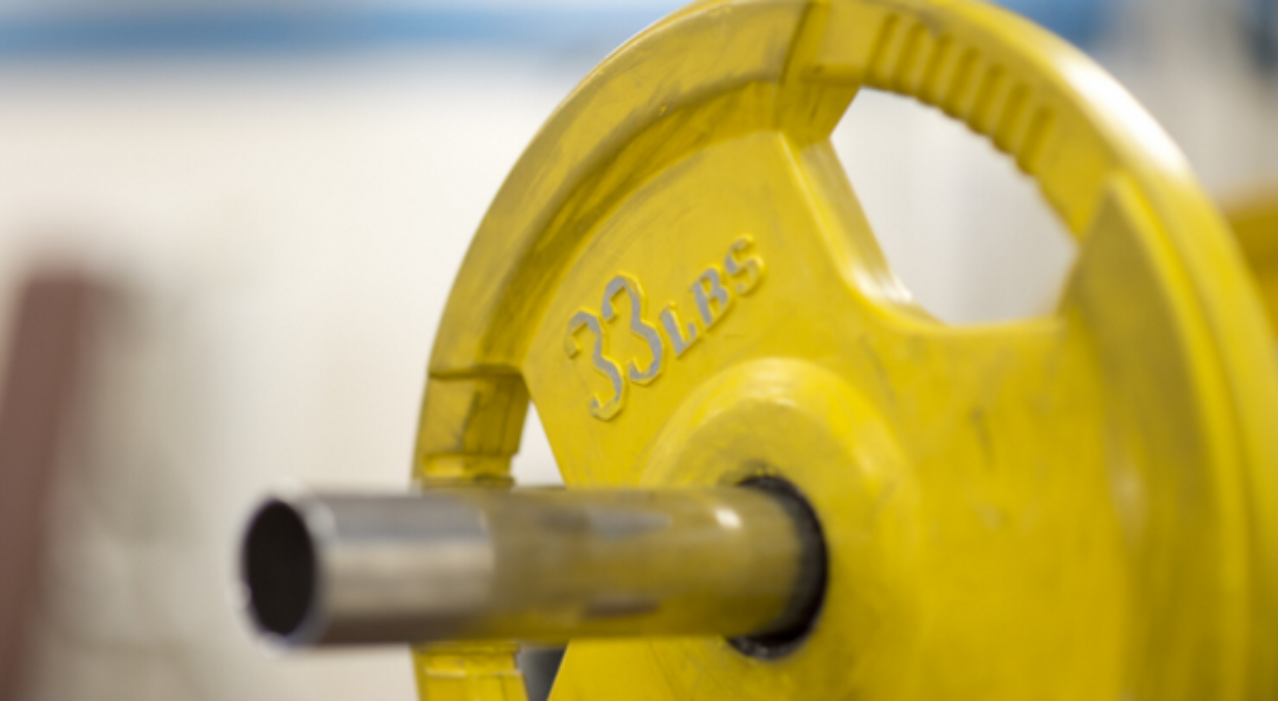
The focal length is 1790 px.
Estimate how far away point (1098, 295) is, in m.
0.57
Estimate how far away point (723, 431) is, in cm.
69.3
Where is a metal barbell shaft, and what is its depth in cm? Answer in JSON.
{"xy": [533, 565], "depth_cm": 60.0}
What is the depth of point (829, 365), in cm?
65.5
